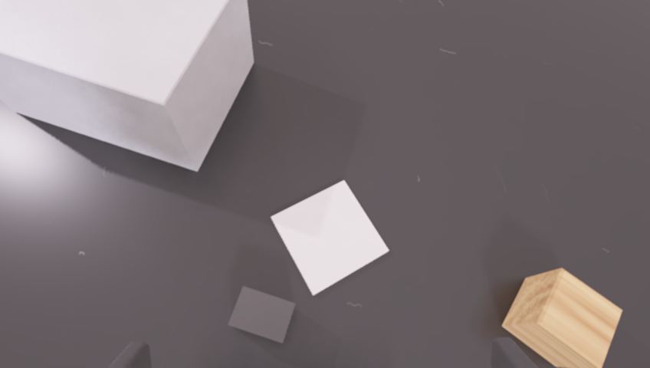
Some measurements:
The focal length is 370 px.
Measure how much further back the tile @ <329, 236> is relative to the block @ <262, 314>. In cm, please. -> ~4.1 centimeters.
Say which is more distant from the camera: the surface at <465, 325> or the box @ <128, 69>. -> The surface at <465, 325>.
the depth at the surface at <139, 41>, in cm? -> ~18.7 centimeters.
